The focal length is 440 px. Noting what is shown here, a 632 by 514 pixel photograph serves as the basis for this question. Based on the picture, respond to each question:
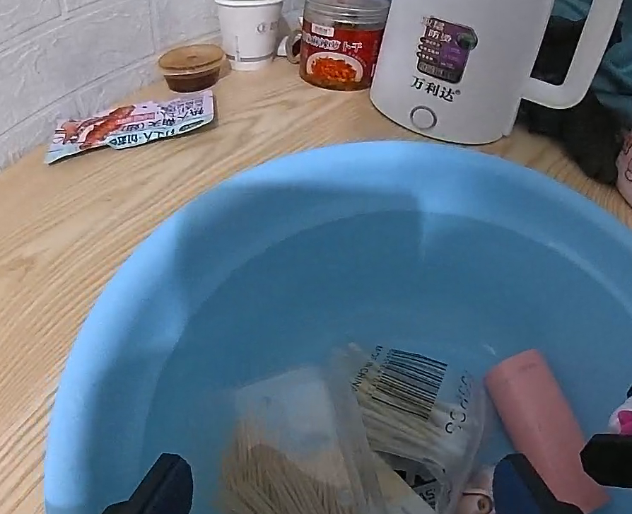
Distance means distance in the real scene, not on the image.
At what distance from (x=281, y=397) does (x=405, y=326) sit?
0.078 meters

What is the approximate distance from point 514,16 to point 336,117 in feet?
0.586

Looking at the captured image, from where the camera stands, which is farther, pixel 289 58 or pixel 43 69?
pixel 289 58

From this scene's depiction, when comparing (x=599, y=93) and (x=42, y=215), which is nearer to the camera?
(x=42, y=215)

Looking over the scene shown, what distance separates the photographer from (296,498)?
0.134 meters

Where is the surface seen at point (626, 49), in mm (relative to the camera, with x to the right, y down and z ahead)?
(361, -276, 386)

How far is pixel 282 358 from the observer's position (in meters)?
0.183

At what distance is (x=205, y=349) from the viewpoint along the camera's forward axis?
158mm

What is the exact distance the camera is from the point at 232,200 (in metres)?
0.163

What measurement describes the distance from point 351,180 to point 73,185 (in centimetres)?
24.0

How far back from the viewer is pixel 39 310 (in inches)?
8.92

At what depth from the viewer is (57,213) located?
0.927ft

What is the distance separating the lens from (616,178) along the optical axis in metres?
0.360

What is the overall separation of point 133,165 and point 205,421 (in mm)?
239

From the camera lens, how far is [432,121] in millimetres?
358

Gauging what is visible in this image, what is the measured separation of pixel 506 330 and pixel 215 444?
5.81 inches

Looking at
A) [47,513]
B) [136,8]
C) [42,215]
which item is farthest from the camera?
[136,8]

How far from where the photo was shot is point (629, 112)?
404 millimetres

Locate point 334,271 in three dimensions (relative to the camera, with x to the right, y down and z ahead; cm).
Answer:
(0.8, 0.6, 18.9)

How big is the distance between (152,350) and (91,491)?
54mm

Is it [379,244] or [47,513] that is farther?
[379,244]

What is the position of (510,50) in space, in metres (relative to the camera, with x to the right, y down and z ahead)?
(0.151, -0.175, 0.302)

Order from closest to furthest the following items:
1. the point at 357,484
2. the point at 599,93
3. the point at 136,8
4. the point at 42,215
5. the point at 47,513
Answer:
the point at 47,513, the point at 357,484, the point at 42,215, the point at 136,8, the point at 599,93
